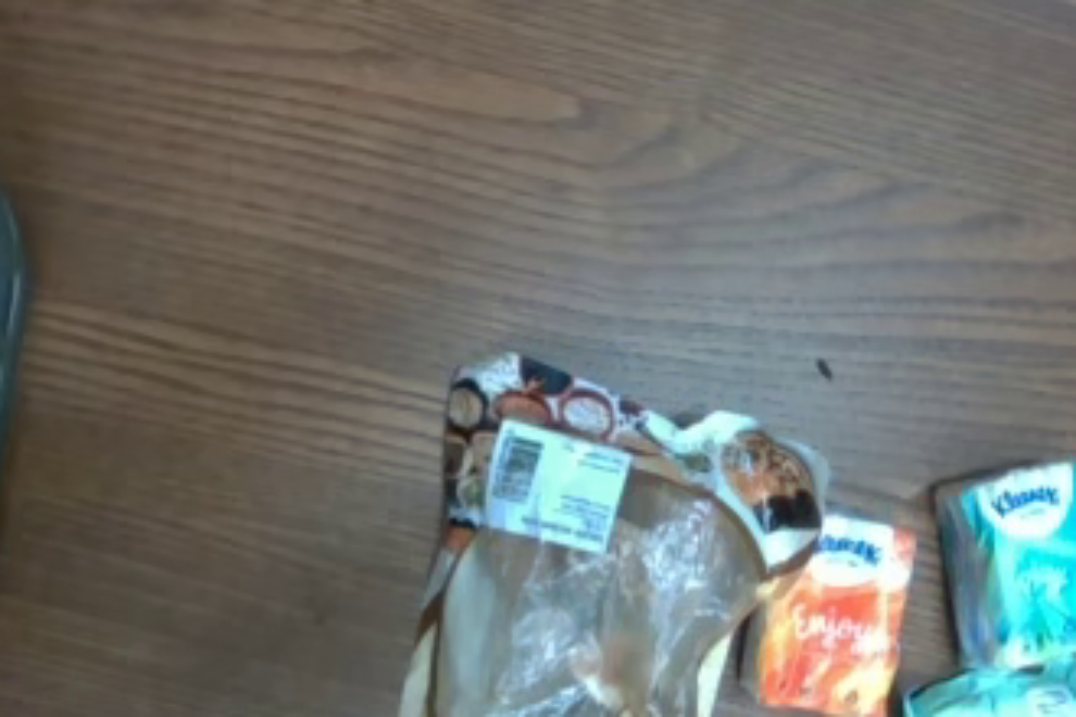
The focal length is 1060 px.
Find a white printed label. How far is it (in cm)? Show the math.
Pixel: (555, 477)
Edge pixels: (489, 470), (618, 503)
Span in pixels = √((618 - 489)² + (503 - 470)²) = 133 px
Physical span ≈ 4.8 cm
Depth = focal length · physical span / span in pixels = 1060 · 4.8 / 133 = 38.3 cm
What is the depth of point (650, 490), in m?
0.376
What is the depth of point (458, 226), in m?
0.410
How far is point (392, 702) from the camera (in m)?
0.406
